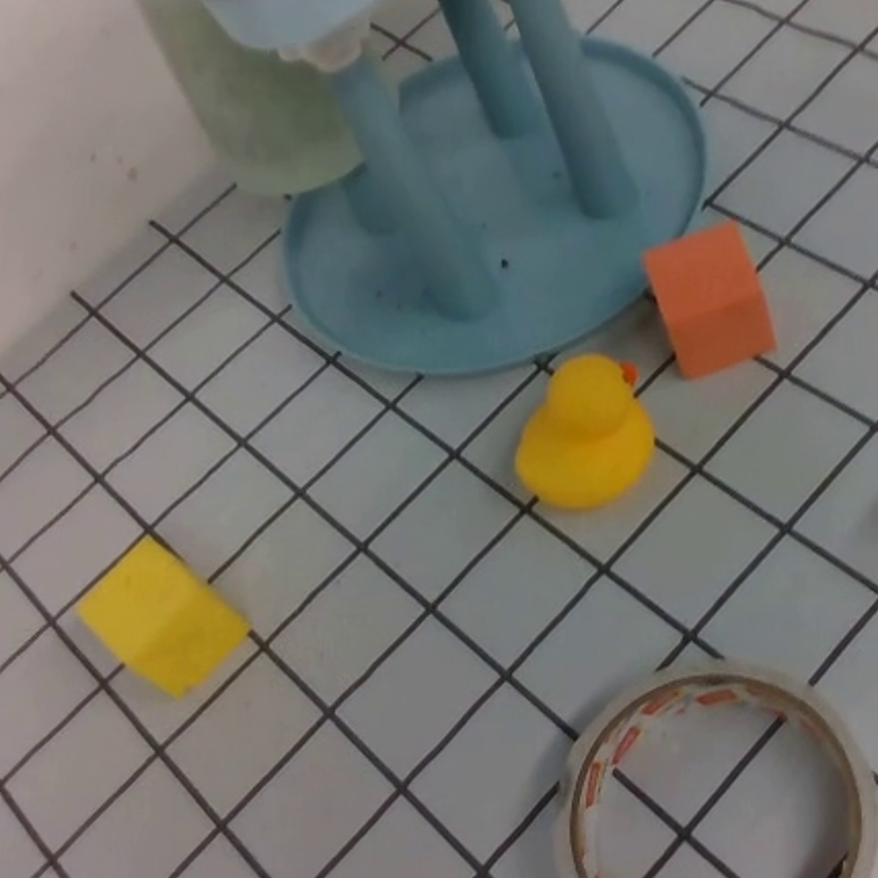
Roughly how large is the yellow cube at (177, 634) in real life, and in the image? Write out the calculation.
True size ≈ 5.0 cm
Edges: (110, 572), (214, 669)
Size in pixels = √((214 - 110)² + (669 - 572)²) = 142 px
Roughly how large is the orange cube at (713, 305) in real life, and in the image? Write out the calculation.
True size ≈ 5.0 cm
Edges: (689, 237), (734, 365)
Size in pixels = √((734 - 689)² + (365 - 237)²) = 136 px
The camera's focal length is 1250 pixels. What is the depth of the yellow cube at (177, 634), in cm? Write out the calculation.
Depth = focal length · true size / size in pixels = 1250 · 5.0 / 142 = 44.0 cm
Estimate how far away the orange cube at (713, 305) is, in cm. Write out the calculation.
Depth = focal length · true size / size in pixels = 1250 · 5.0 / 136 = 46.0 cm
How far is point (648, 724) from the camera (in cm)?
39.4
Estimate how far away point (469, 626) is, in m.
0.436
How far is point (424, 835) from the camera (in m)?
0.398
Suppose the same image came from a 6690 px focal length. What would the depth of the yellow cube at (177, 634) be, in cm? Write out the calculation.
Depth = focal length · true size / size in pixels = 6690 · 5.0 / 142 = 235.6 cm
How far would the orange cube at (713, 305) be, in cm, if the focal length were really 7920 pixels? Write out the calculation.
Depth = focal length · true size / size in pixels = 7920 · 5.0 / 136 = 291.2 cm
